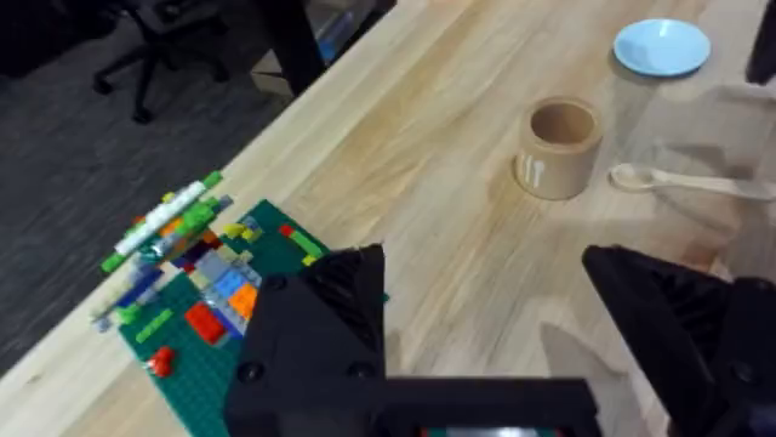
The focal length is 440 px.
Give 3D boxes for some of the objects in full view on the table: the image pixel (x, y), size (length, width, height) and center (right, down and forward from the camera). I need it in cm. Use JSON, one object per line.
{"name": "brown cup", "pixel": [560, 136], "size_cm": [5.8, 5.4, 5.8], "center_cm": [13.0, -5.1, 34.6]}

